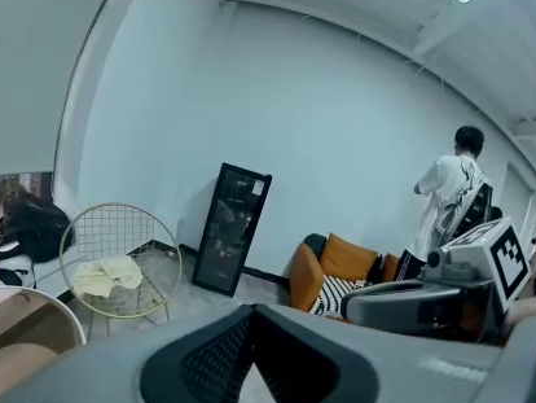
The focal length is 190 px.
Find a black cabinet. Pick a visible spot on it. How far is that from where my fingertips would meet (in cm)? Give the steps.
Where the fingertips would meet: pixel (269, 299), depth: about 11.0 cm
Black cabinet: pixel (234, 228), depth: about 146.9 cm
Ahead = object depth - fingertip depth = 146.9 - 11.0 = 135.9 cm
Right of the fingertips: about -16.7 cm
Down from the fingertips: about 9.2 cm
Distance = sqrt(ahead^2 + right^2 + down^2) = sqrt(135.9^2 + (-16.7)^2 + 9.2^2) = 137.2 cm
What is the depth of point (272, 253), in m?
1.908
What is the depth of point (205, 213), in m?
1.873
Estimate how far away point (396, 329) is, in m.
0.124
